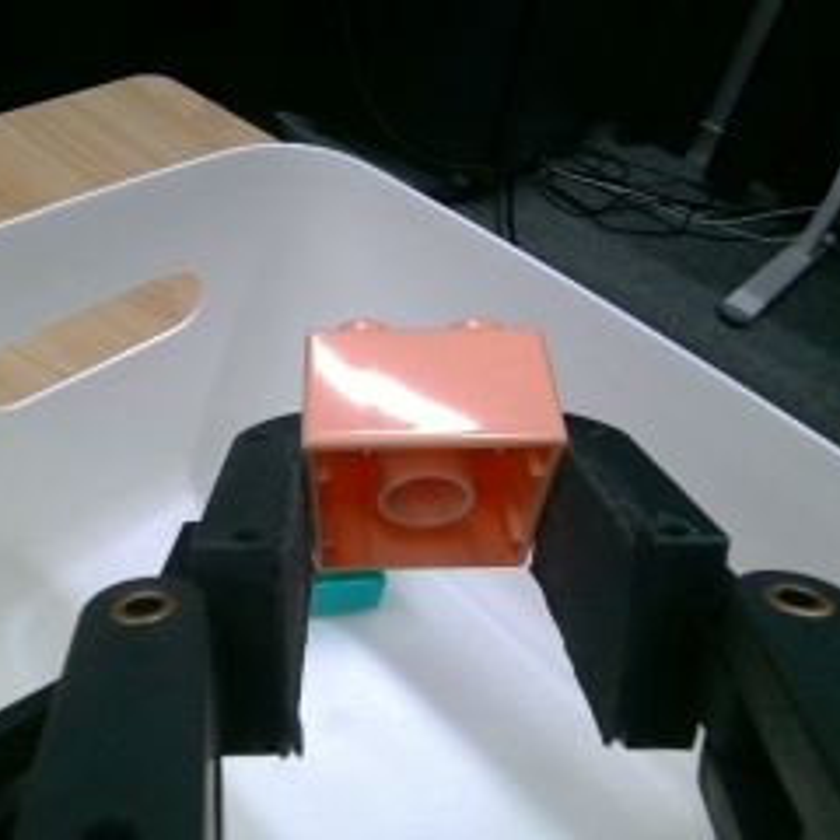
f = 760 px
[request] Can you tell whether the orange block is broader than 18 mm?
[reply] Yep
